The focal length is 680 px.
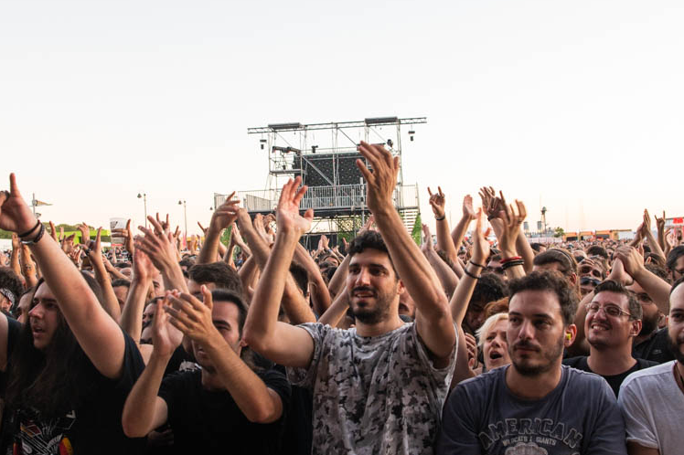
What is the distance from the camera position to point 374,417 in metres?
2.86

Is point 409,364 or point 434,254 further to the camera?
point 434,254

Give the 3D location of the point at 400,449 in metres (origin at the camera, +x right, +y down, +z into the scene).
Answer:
(0.24, 0.90, 2.78)

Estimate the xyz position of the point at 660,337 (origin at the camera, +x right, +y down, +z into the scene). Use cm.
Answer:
(201, 69, 429)

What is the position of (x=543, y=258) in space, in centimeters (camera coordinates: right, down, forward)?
(160, 24, 541)

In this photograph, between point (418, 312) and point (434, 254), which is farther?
point (434, 254)

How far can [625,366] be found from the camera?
357 cm

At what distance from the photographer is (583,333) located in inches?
185

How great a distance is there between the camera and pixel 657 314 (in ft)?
16.3

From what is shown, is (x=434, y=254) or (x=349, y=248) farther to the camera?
(x=434, y=254)

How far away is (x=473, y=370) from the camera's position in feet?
13.2

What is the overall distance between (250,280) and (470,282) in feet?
7.80

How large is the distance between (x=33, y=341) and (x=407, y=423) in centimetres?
177

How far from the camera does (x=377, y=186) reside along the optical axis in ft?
9.06

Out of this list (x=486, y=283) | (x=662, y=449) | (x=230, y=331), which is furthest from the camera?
(x=486, y=283)

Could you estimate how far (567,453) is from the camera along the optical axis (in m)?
2.65

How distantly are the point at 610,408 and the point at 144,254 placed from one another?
2.38 meters

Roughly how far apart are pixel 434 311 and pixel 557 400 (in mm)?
629

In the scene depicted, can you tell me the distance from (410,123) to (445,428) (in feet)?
107

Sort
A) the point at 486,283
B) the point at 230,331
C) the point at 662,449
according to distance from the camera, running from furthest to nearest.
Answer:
1. the point at 486,283
2. the point at 230,331
3. the point at 662,449

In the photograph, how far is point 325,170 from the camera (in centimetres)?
3917

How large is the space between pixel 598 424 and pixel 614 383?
0.91 m

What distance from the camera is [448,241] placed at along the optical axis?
232 inches
